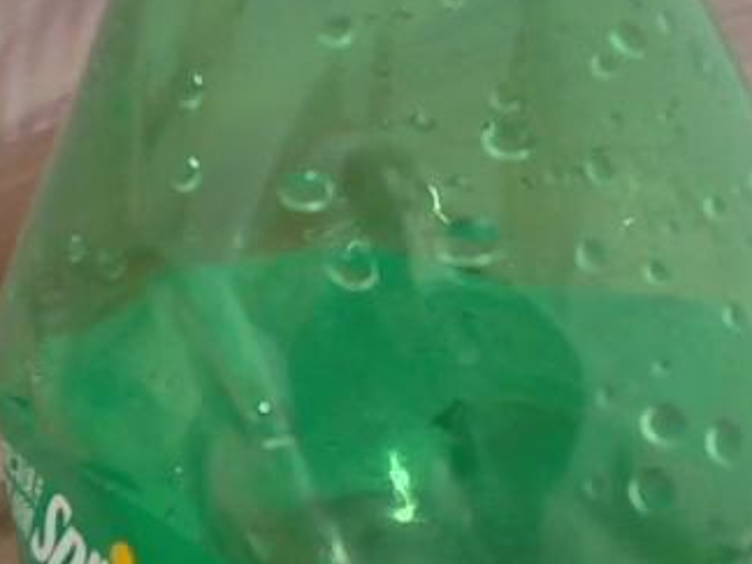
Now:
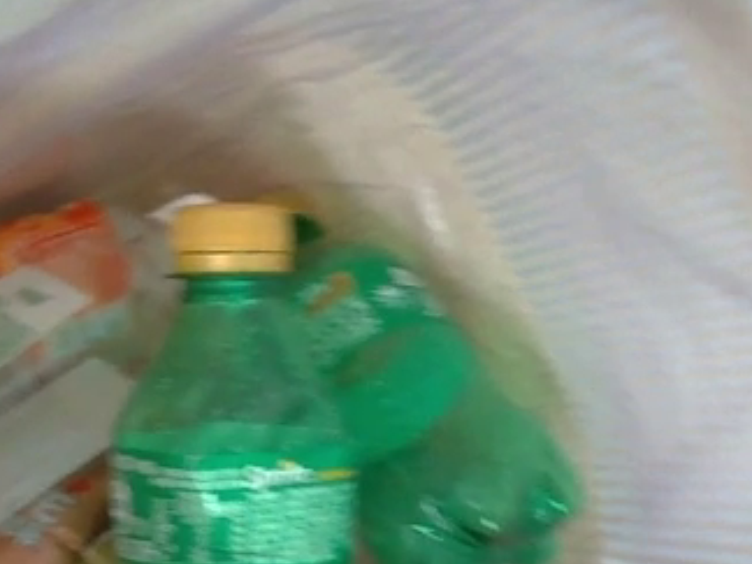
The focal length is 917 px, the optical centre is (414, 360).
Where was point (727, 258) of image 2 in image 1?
out of view
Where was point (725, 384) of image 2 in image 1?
out of view
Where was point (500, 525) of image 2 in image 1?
out of view
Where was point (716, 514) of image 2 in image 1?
out of view
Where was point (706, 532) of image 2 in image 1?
out of view
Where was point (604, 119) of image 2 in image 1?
out of view
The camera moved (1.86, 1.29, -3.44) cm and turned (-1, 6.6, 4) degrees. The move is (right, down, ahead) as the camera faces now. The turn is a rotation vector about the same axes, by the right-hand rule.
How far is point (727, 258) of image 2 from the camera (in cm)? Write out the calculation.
In image 1: out of view, so can't triangulate
Estimated depth ≈ 22.3 cm
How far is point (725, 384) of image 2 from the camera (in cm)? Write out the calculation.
In image 1: out of view, so can't triangulate
Estimated depth ≈ 23.8 cm
